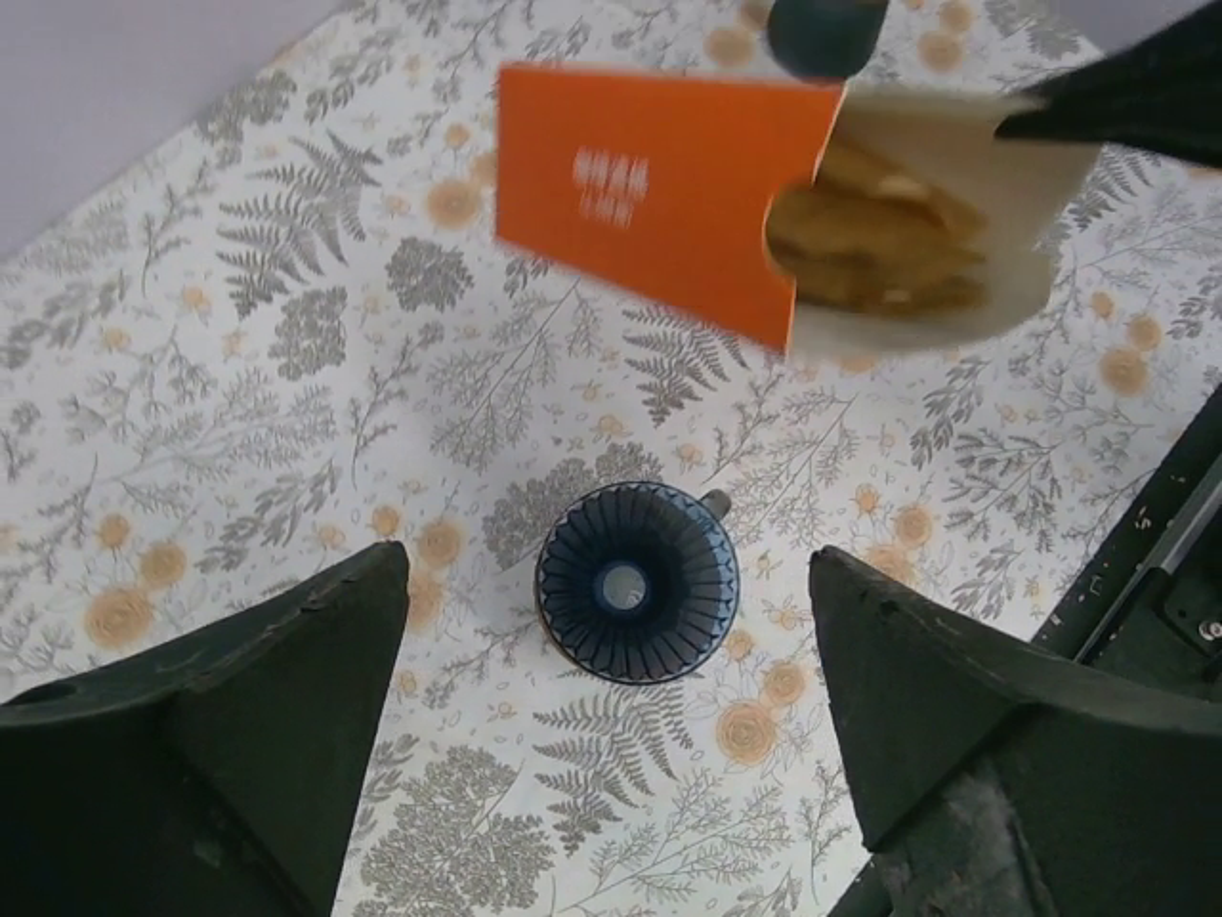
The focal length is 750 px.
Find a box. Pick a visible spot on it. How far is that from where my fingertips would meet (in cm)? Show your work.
Where the fingertips would meet: at (604, 562), depth ~ 14.9 cm
Box: at (638, 180), depth ~ 18.6 cm
Forward = object depth - fingertip depth = 18.6 - 14.9 = 3.7 cm
Right of the fingertips ~ 0.8 cm
Down from the fingertips ~ -9.1 cm
Distance = sqrt(forward**2 + right**2 + down**2) = sqrt(3.7**2 + 0.8**2 + (-9.1)**2) = 9.9 cm
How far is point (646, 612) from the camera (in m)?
0.408
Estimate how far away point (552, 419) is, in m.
0.522
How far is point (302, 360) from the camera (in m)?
0.514
